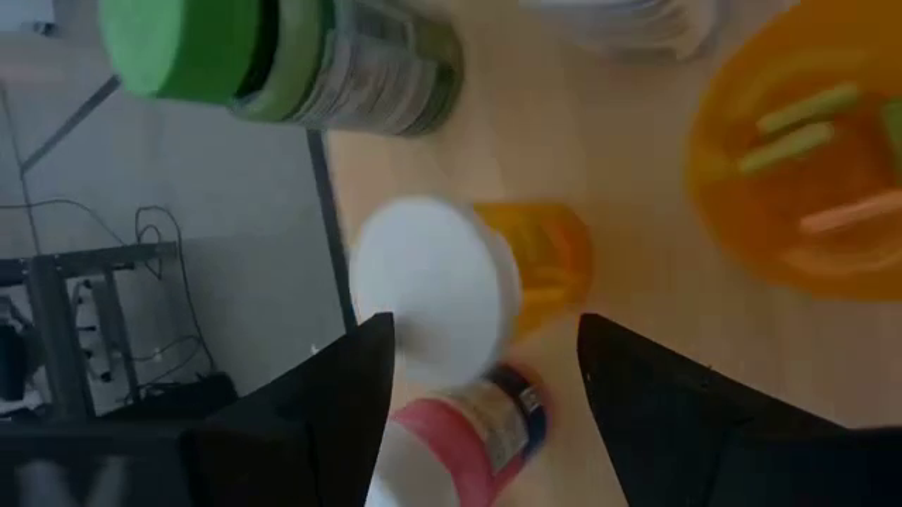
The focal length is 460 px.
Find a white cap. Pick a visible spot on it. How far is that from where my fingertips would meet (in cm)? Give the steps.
Where the fingertips would meet: pixel (496, 337), depth ≈ 11.0 cm
White cap: pixel (433, 265), depth ≈ 9.7 cm
Forward = object depth − fingertip depth = 9.7 − 11.0 = -1.3 cm
Right of the fingertips ≈ -1.4 cm
Down from the fingertips ≈ -1.7 cm
Straight-line distance = √(forward² + right² + down²) = √((-1.3)² + (-1.4)² + (-1.7)²) = 2.6 cm
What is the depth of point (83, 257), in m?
2.06
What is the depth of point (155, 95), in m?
0.10
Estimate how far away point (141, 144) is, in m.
2.29
